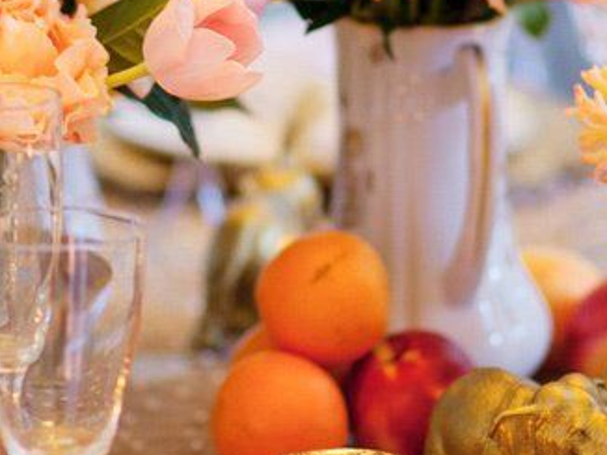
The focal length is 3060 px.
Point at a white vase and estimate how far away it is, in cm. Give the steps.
Location: (436, 185)
Edges: (395, 32), (488, 364)
Size in pixels = sqrt((488 - 395)^2 + (364 - 32)^2) = 345 px
Physical size ≈ 17.7 cm
Distance = focal length * physical size / size in pixels = 3060 * 17.7 / 345 = 157.0 cm
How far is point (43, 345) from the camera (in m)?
1.19
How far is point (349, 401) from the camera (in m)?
1.48
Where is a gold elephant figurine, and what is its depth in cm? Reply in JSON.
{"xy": [537, 452], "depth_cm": 133.7}
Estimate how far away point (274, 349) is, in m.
1.48
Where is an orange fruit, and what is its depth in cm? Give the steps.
Location: (324, 297)
Edges: (295, 241), (356, 358)
Size in pixels = sqrt((356 - 295)^2 + (358 - 241)^2) = 132 px
Physical size ≈ 6.4 cm
Distance = focal length * physical size / size in pixels = 3060 * 6.4 / 132 = 148.4 cm
